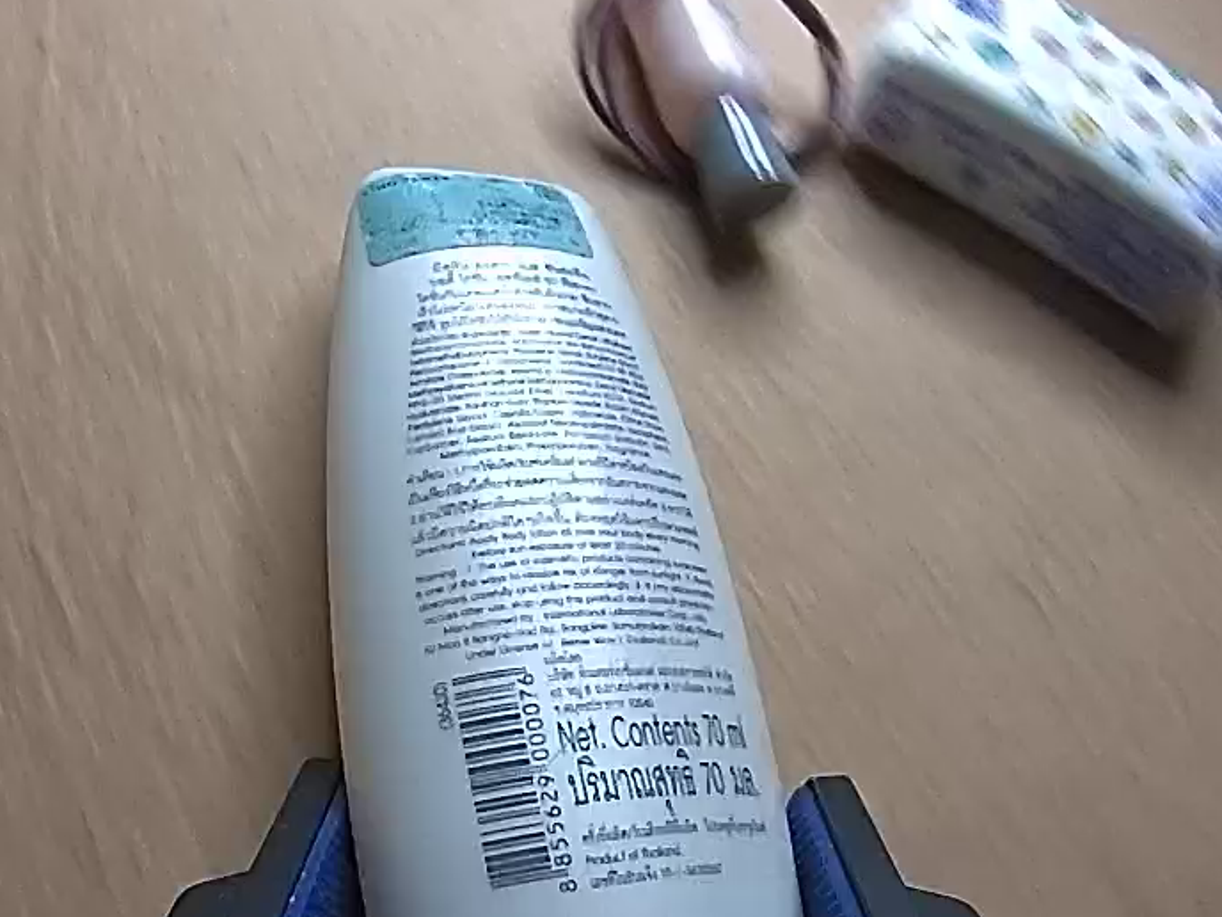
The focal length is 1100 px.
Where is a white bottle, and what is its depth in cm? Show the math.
Pixel: (547, 692)
Endpoints: (345, 753), (755, 686)
Span in pixels = √((755 − 345)² + (753 − 686)²) = 415 px
Real span ≈ 4.3 cm
Distance = focal length × real span ÷ span in pixels = 1100 × 4.3 ÷ 415 = 11.4 cm
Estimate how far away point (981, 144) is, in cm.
17.7
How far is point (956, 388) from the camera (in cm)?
17.4
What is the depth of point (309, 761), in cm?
11.9
